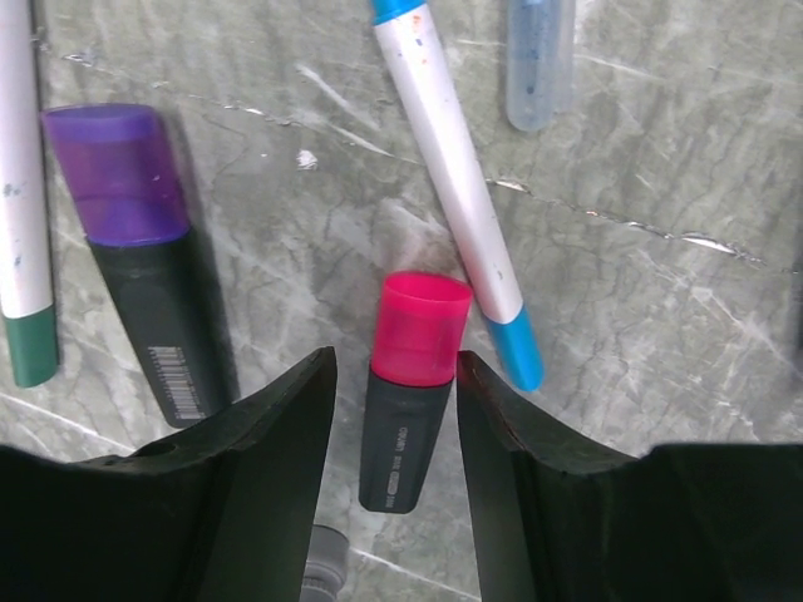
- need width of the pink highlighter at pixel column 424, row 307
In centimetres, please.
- Just about 2.6 centimetres.
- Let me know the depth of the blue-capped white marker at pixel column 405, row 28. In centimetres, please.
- I'd say 10.6 centimetres.
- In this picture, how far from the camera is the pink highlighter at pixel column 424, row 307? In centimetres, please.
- Close to 13.8 centimetres.
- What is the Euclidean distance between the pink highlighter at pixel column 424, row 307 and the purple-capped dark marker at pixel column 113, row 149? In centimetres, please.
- Just about 8.6 centimetres.
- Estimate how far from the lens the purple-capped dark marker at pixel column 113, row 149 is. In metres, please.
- It's 0.115 metres away.
